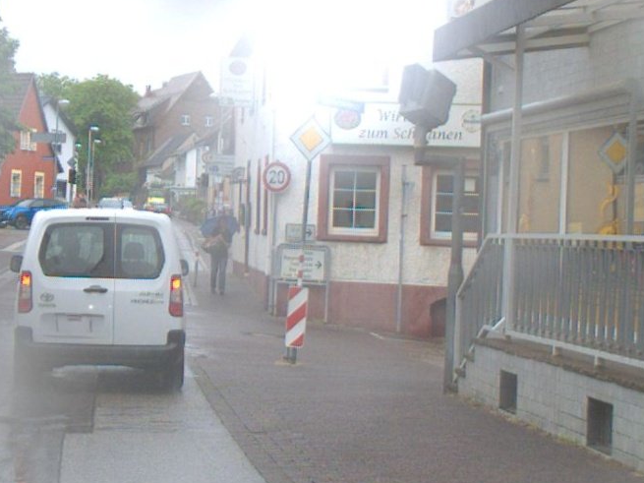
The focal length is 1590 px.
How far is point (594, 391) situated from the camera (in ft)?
39.1

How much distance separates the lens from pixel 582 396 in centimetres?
1215

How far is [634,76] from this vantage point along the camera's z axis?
15524mm

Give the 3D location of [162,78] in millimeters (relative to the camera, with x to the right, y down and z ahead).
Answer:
(-2116, -2081, 21112)

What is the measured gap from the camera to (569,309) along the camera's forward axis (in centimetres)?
1290

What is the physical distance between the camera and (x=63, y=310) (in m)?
15.5

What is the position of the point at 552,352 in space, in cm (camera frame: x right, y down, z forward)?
(182, 85, 1313)

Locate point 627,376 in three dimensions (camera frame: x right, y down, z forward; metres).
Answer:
(2.10, 0.89, 11.43)

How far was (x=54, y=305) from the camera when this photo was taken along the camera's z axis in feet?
51.1

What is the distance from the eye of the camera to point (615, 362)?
12.4 m

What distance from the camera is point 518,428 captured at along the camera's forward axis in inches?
516

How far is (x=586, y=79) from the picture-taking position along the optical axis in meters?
16.9
